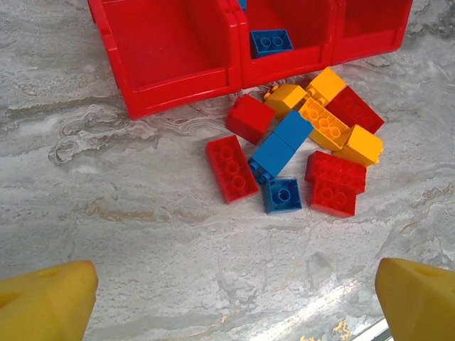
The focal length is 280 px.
How far is the blue brick at pixel (294, 129) to the blue lego at pixel (280, 193)? Round it. Say it as you would aloud.
Answer:
seven centimetres
Any idea how wide the blue brick at pixel (294, 129) is? Round it. Say it as you would aloud.
Answer:
three centimetres
2 centimetres wide hole, the blue lego at pixel (280, 193) pass or not
(yes/no)
Answer:
no
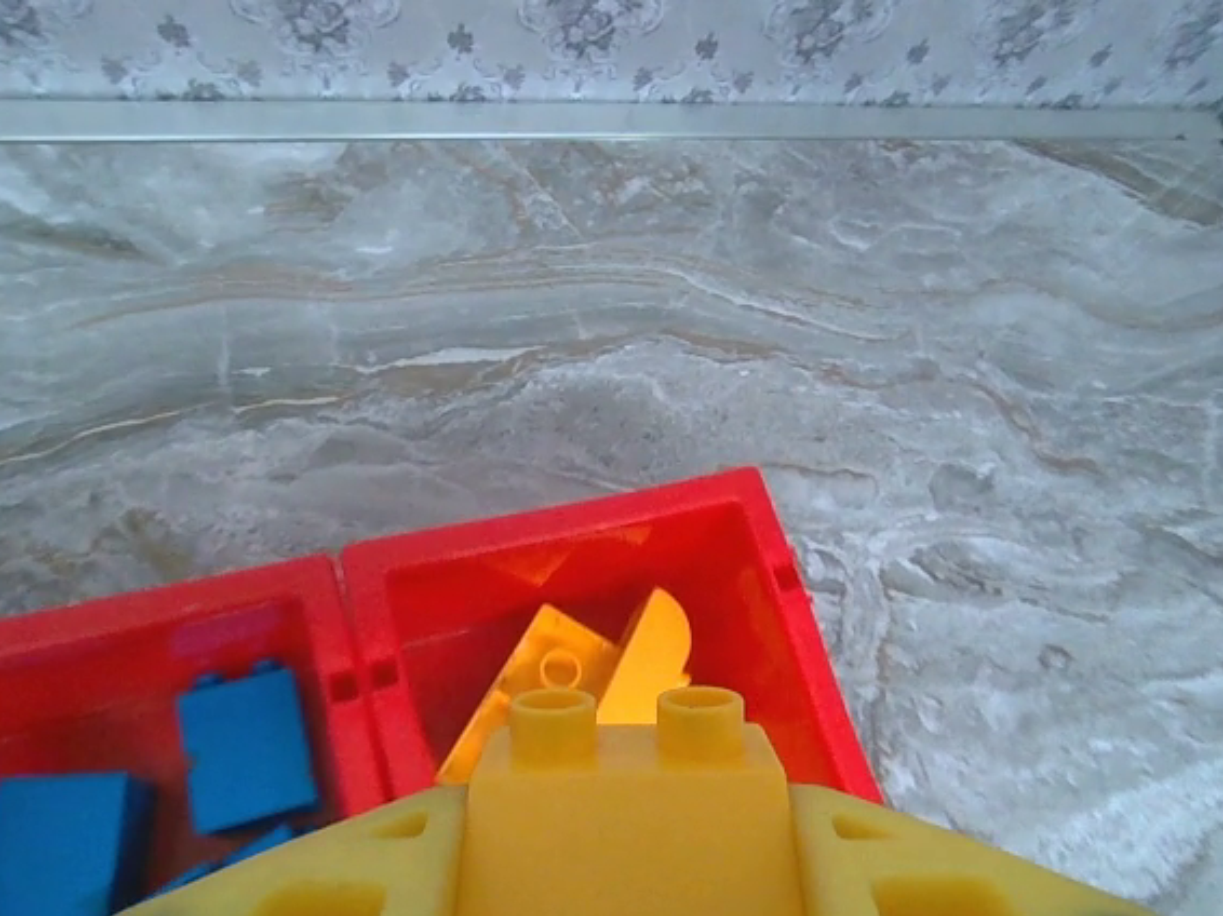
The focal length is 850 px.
How far is the red tray at pixel (441, 599) to the blue brick at pixel (240, 724)? Round it. Say it as you would aloud.
Answer:
seven centimetres
